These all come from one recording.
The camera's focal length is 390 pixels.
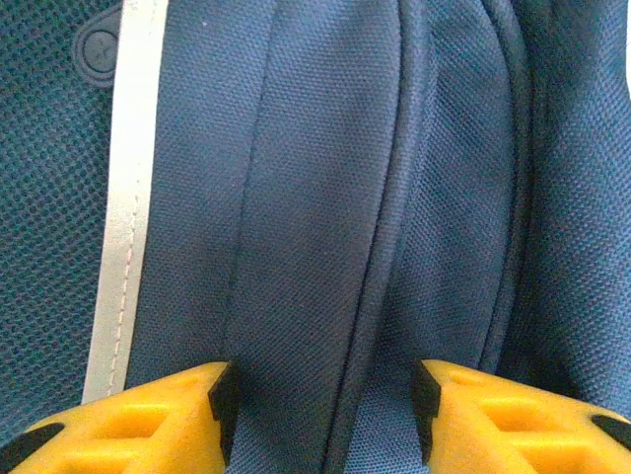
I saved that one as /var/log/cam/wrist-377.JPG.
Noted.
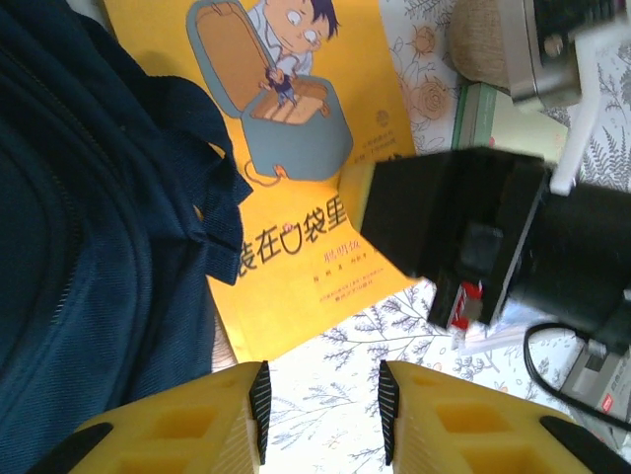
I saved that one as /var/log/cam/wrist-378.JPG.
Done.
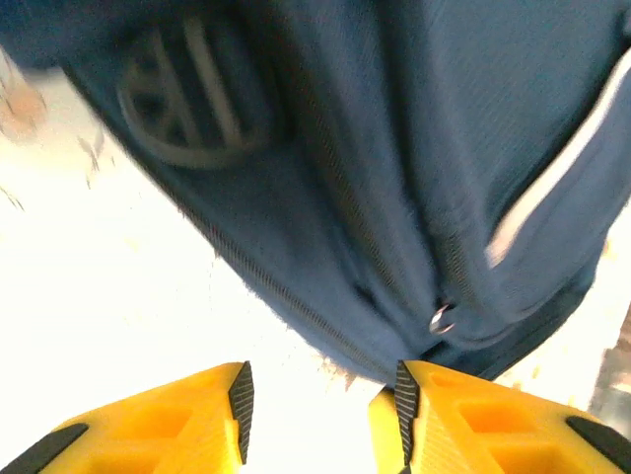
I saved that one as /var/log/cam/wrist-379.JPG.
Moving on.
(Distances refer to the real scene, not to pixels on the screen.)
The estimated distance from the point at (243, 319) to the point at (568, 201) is 15.9cm.
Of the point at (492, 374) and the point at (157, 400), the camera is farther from the point at (492, 374).
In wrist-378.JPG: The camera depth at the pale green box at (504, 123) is 28.1cm.
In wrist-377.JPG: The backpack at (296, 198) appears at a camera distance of 8.8cm.
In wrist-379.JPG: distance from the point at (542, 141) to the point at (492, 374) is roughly 12.5cm
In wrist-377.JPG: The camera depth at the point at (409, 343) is 9.9cm.
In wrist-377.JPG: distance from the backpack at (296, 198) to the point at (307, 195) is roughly 0.3cm
